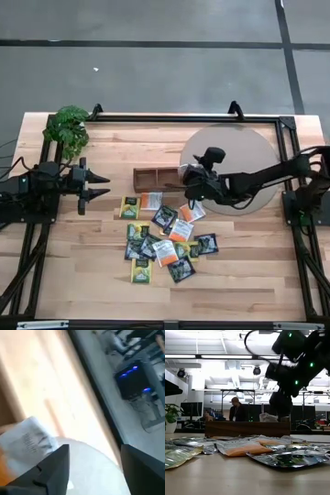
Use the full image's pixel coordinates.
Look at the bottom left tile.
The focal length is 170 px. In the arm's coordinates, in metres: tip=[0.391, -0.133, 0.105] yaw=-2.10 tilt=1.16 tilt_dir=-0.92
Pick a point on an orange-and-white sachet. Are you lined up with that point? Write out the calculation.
Orange-and-white sachet: pixel (15, 454)
Spot straight below the gripper: (22, 488)
Gap right in the picture ≈ -0.033 m
Gap up in the picture ≈ 0.007 m
Picture right, in the arm's axes = (cos(yaw), sin(yaw)) = (cos(-2.10), sin(-2.10)) = (-0.505, -0.863)
Picture up, in the arm's axes = (-sin(yaw), cos(yaw)) = (0.863, -0.505)
Move = gap right · picture right + gap up · picture up = -0.033 · (-0.505, -0.863) + 0.007 · (0.863, -0.505) = (0.023, 0.025) m
New position = tip + move = (0.391, -0.133) + (0.023, 0.025) = (0.414, -0.108) m
Distance to move = √(0.023² + 0.025²) = 0.034 m
Lined up (within 0.02 m)? 0.034 ≥ 0.02, so no
